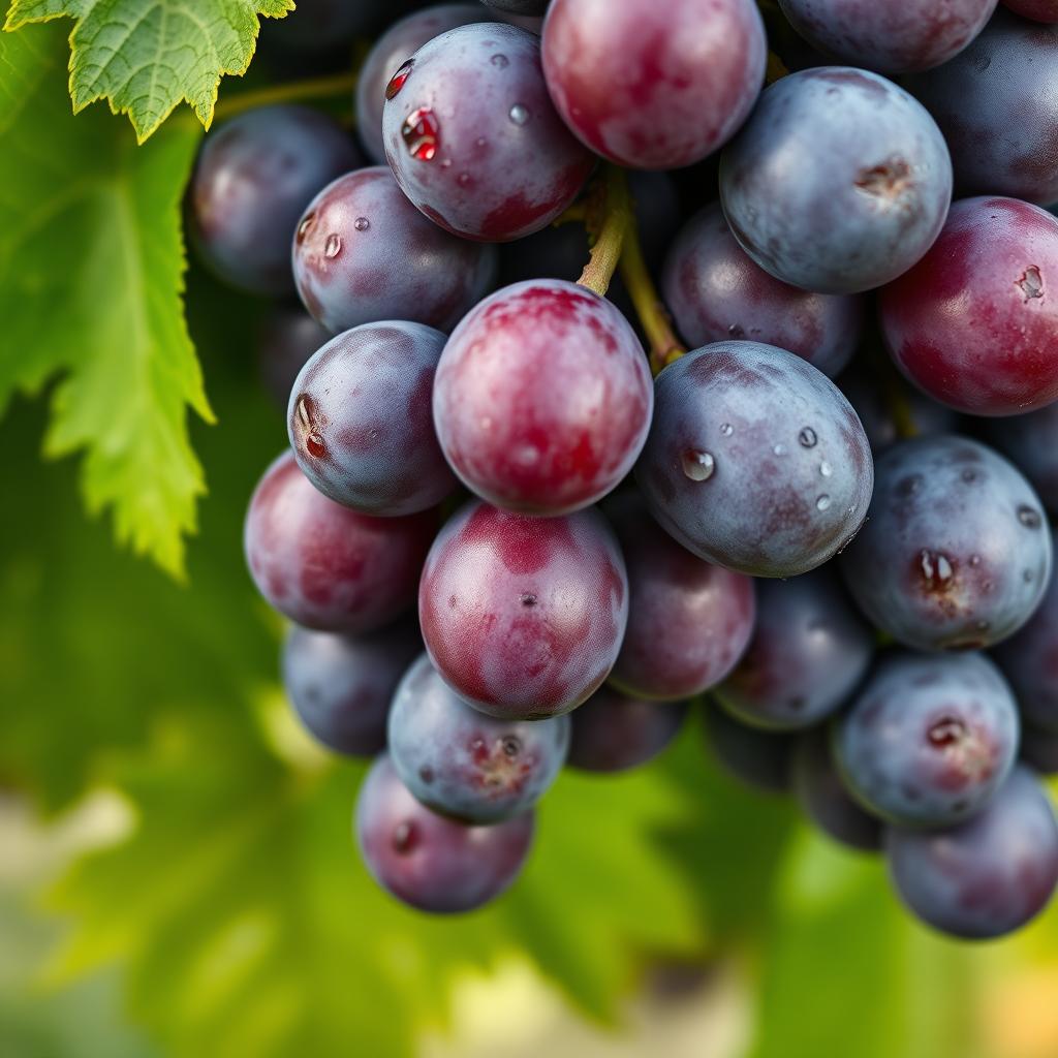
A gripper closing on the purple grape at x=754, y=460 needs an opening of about 21 millimetres.
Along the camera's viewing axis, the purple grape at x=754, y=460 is 151 millimetres out.
